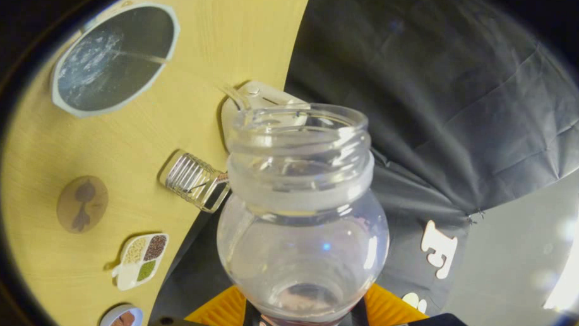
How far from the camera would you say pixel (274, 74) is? about 538 millimeters
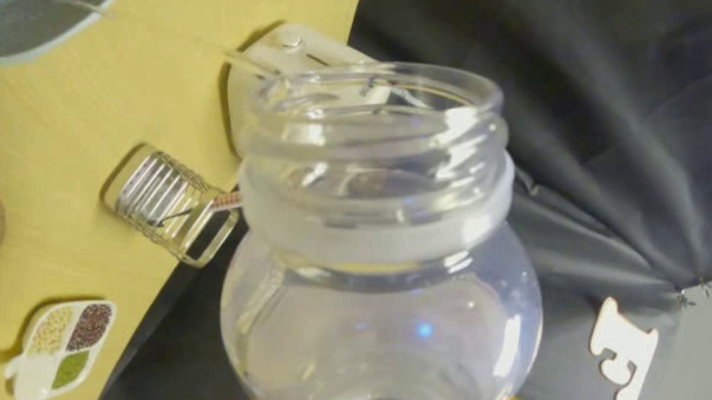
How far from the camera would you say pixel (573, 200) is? about 878 millimeters
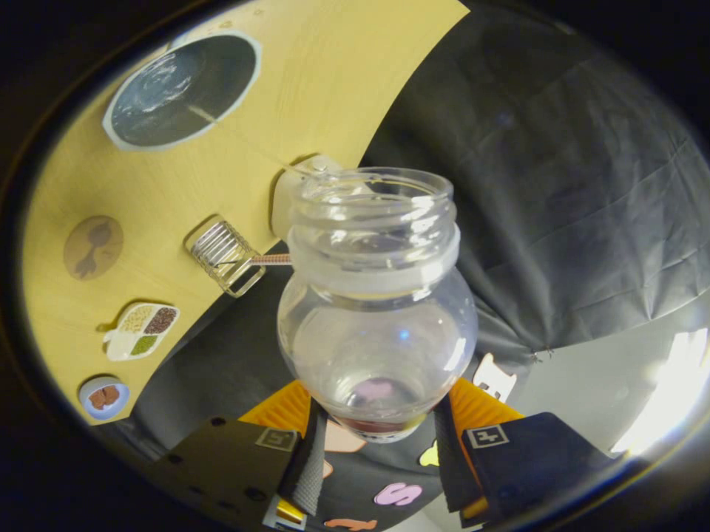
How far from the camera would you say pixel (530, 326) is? about 866 millimeters
